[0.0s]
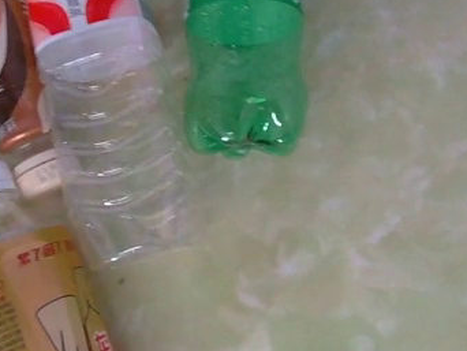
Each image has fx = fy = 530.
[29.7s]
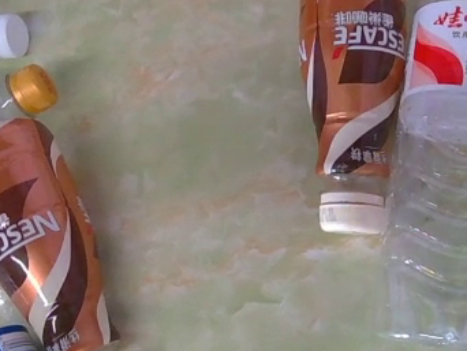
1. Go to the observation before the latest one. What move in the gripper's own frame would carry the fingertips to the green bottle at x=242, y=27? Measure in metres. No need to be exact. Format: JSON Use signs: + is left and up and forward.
{"left_m": 0.00, "up_m": 0.01, "forward_m": 0.18}
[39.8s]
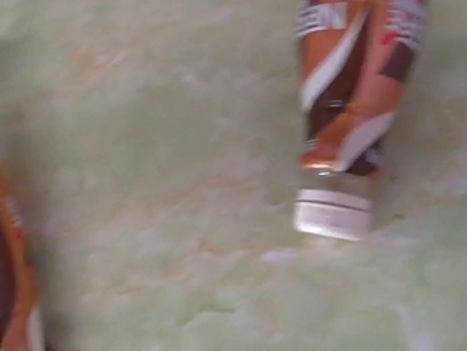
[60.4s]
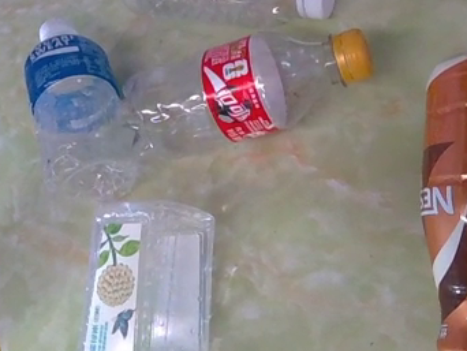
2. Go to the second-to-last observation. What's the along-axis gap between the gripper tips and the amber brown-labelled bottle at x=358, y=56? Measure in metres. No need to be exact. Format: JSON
{"result_m": 0.15}
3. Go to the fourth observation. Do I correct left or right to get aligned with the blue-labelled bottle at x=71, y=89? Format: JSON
{"result": "left"}
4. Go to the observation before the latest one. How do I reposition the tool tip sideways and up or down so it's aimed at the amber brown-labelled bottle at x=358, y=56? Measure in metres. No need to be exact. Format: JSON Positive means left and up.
{"left_m": -0.05, "up_m": 0.00}
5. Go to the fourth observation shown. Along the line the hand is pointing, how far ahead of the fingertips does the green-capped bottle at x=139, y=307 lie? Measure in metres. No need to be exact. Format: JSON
{"result_m": 0.13}
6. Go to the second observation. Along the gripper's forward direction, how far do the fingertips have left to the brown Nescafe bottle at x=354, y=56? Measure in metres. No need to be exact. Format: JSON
{"result_m": 0.19}
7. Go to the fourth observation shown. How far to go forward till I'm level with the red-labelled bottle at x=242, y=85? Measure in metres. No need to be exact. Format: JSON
{"result_m": 0.22}
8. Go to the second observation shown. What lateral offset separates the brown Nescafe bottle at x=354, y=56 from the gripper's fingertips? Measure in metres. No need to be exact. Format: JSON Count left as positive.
{"left_m": -0.05}
